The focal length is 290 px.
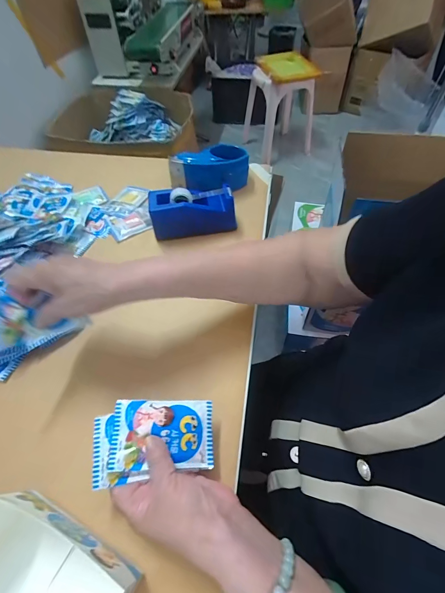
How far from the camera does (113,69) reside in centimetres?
129.6

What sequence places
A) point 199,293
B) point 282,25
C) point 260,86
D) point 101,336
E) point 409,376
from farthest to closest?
point 282,25, point 260,86, point 101,336, point 199,293, point 409,376

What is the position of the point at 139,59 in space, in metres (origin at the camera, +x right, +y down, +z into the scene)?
(-0.348, -0.987, 1.228)

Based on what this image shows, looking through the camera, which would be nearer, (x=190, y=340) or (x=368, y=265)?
(x=368, y=265)

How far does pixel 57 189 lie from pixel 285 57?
1.50 m

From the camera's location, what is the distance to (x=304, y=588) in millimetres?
242

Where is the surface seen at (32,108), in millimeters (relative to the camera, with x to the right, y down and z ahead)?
(-796, -788, 1235)

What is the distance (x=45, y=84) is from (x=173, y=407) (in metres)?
1.45

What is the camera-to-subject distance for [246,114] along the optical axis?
6.897ft

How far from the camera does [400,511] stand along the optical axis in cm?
21.5

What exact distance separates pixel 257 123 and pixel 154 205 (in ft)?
6.41

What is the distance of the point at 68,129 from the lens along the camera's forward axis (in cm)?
132.1

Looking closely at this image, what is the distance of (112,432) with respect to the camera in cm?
30.5

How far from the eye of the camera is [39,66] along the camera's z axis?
3.657 ft

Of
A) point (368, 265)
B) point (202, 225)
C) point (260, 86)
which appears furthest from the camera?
point (260, 86)

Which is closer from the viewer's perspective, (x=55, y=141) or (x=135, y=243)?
(x=135, y=243)

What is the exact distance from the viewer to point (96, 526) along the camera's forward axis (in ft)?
0.97

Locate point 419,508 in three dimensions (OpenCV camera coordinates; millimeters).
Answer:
(136, 147, 203)

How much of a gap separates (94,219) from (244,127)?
1.84 metres

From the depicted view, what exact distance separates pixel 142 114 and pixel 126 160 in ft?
2.31

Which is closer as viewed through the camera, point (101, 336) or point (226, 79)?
point (101, 336)

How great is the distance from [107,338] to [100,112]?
1338 millimetres

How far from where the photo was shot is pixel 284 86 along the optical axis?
1470 mm
